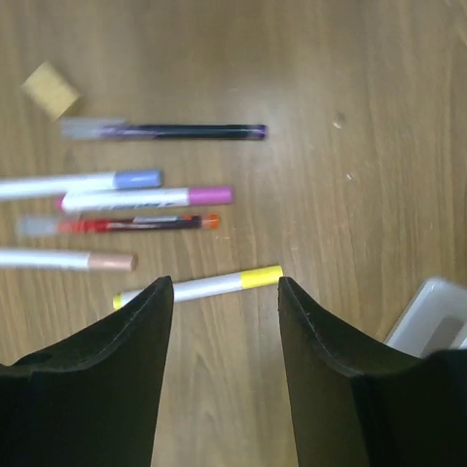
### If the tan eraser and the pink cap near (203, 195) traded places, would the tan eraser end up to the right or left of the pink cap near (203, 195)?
right

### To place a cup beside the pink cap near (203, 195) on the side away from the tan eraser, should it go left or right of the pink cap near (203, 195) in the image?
right

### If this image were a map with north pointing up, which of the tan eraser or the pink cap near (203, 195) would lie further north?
the tan eraser

